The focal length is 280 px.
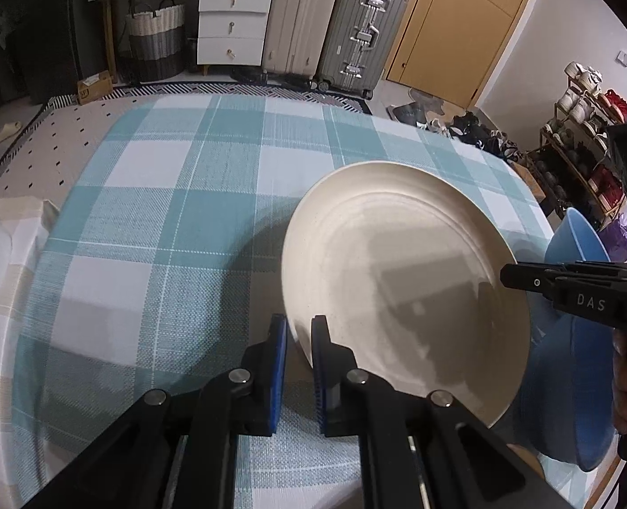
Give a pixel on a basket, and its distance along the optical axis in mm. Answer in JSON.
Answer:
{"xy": [155, 38], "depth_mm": 1088}

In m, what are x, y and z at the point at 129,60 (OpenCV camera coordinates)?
(-1.338, -1.447, 1.276)

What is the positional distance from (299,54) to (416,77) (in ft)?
4.47

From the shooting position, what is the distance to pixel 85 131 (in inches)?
39.39

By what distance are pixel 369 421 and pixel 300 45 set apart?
185.8cm

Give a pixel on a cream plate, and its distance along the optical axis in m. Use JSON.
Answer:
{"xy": [403, 279], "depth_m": 0.215}

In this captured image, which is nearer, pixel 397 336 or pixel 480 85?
pixel 397 336

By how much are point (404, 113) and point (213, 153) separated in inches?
69.31

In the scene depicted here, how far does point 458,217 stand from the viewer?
225mm

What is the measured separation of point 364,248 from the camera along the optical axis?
0.20 m

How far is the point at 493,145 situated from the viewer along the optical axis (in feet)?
5.30

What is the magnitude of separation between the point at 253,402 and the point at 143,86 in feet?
6.72

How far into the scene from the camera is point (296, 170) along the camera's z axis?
29.4cm

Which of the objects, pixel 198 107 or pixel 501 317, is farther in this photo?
pixel 198 107

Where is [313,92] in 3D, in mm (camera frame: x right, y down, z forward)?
(13, -1062, 1557)

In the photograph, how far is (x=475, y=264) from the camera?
219mm

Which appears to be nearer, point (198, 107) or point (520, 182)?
point (198, 107)

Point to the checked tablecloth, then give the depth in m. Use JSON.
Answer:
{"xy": [171, 221], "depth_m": 0.222}

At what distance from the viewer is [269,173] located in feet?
0.92

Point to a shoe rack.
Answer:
(587, 149)

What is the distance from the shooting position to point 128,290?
17.9 centimetres
